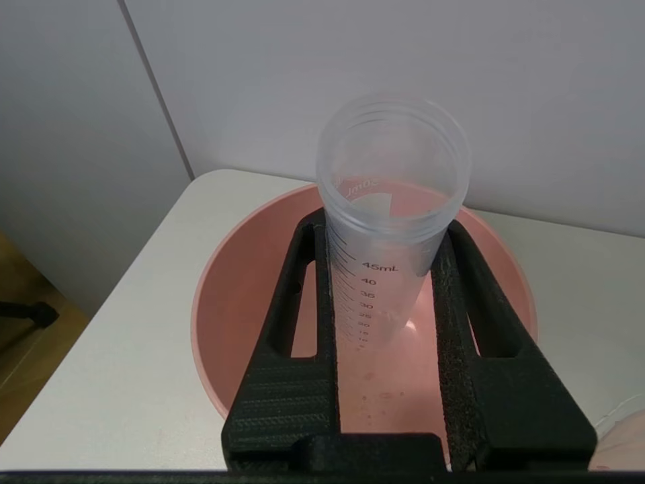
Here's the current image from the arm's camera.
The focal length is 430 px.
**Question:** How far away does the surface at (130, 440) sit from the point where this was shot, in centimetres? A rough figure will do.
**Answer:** around 24cm

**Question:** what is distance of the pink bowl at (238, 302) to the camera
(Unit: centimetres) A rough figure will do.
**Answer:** around 23cm

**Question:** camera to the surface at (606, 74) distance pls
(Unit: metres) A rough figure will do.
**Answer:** around 0.22m

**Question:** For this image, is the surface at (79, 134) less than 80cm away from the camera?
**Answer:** yep

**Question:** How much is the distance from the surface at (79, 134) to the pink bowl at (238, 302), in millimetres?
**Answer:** around 270mm

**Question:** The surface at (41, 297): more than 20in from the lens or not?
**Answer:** yep

